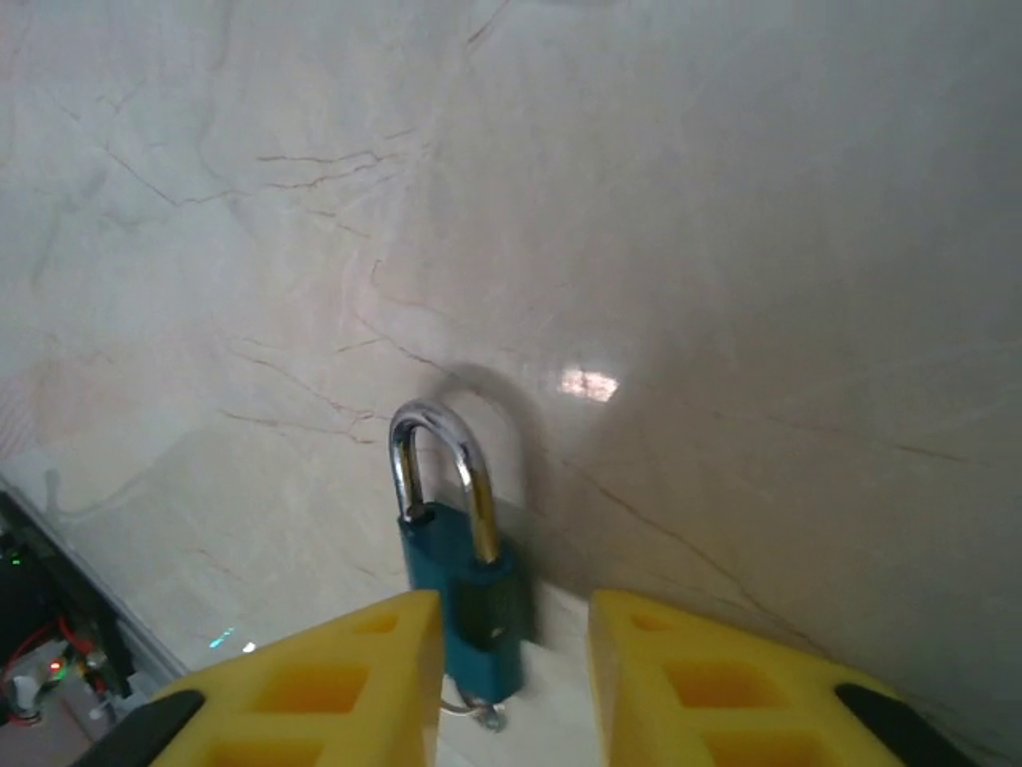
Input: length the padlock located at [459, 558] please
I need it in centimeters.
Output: Approximately 5.1 centimeters.
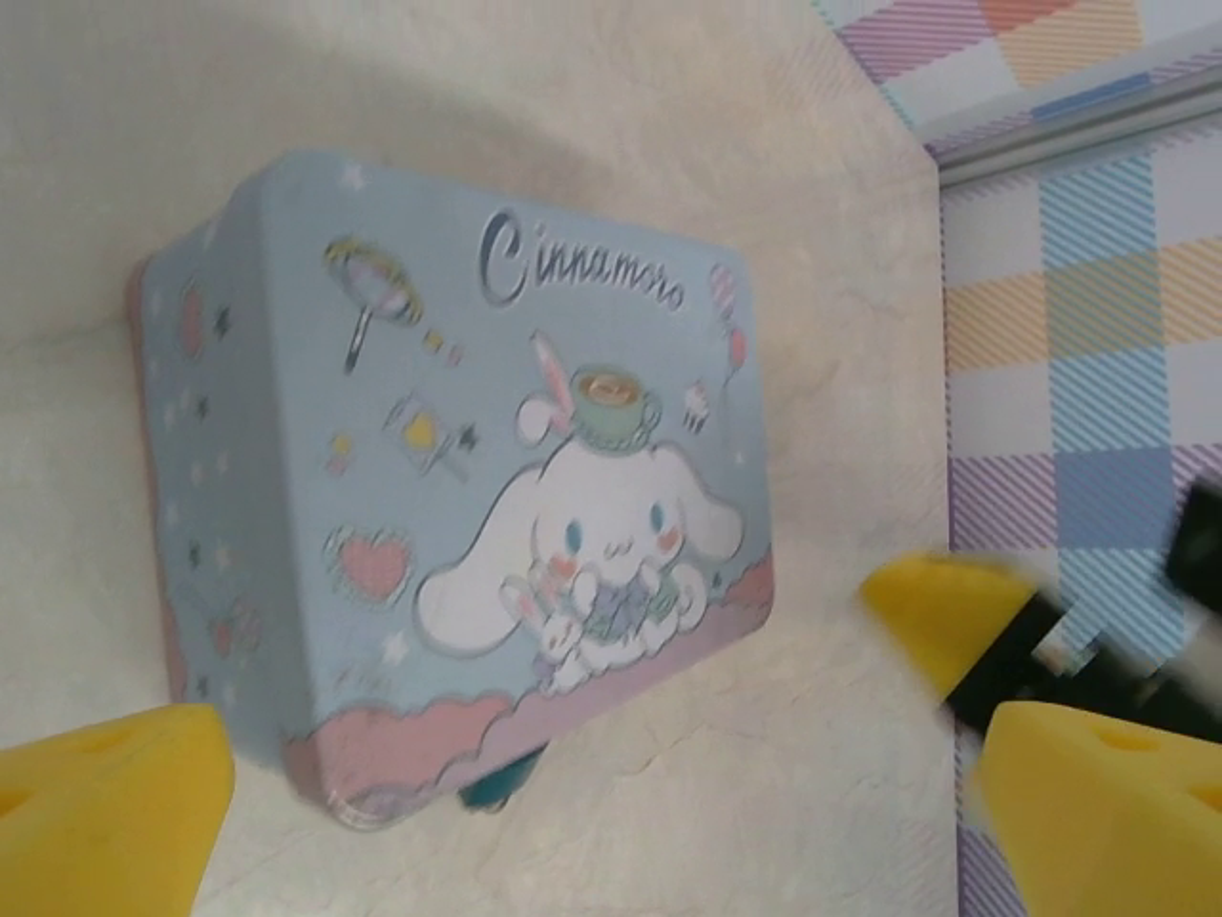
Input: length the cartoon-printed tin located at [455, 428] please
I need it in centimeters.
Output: Approximately 18.2 centimeters.
